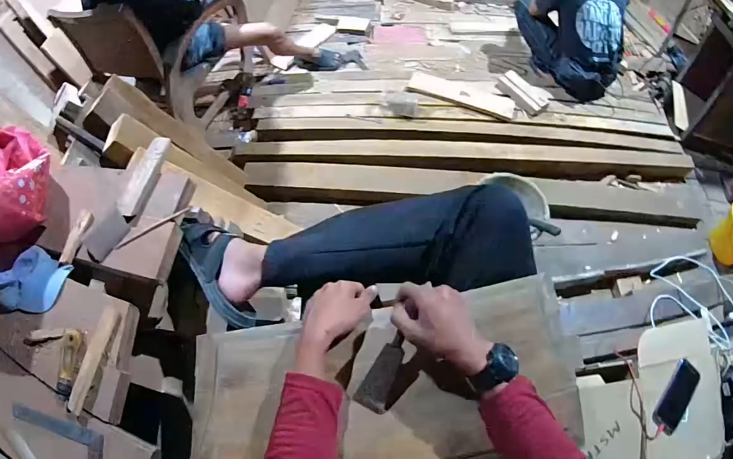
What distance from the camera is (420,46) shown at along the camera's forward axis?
7.173 ft

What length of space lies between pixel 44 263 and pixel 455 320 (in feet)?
2.696

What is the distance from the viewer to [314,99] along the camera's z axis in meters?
1.716

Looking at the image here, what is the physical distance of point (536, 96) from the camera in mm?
1719

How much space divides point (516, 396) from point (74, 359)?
68.6 centimetres

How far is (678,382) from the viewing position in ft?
1.839

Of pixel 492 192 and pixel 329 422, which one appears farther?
pixel 492 192

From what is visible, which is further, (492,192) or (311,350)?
(492,192)

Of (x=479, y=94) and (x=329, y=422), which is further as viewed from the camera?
(x=479, y=94)

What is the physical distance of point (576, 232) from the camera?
1.554 meters

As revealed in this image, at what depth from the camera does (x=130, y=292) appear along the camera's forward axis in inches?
25.90

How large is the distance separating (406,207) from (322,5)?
2685 millimetres

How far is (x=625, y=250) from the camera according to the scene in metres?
1.440

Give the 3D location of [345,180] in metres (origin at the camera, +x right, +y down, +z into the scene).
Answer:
(-0.077, -0.178, 1.404)

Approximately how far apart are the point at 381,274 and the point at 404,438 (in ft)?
0.817

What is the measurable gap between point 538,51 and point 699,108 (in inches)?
52.88

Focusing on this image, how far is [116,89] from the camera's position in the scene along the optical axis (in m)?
1.058

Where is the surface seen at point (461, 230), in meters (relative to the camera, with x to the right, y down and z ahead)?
(0.146, 0.002, 0.583)

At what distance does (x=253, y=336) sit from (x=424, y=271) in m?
0.286

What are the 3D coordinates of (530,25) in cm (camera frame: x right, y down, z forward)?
(94.7, -113.4, 181.7)

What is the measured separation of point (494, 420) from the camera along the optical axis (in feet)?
1.367
